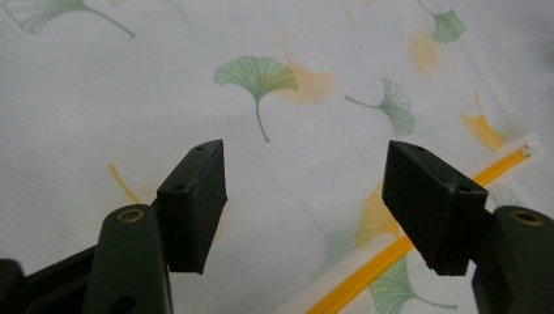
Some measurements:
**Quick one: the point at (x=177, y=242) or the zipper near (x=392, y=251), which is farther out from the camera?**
the zipper near (x=392, y=251)

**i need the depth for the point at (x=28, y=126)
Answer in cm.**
13.5 centimeters

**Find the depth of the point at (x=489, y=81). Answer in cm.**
28.4 centimeters

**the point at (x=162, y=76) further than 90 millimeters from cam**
yes

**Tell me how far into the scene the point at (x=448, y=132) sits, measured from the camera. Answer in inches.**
9.3 inches

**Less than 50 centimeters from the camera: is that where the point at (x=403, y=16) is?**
yes

